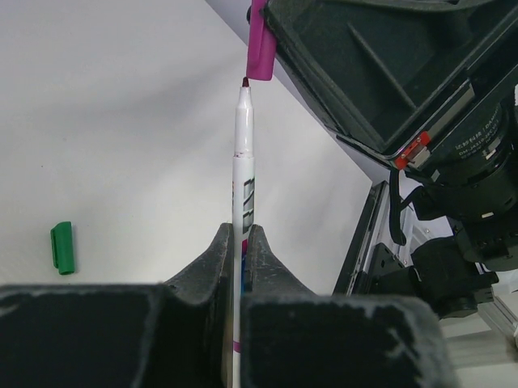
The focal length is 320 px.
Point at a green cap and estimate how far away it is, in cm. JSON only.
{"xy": [61, 232], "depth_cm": 24.9}
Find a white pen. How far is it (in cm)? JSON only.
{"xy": [244, 166], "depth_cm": 13.0}
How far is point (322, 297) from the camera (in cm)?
3.5
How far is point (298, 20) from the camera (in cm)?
11.5
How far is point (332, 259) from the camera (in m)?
0.447
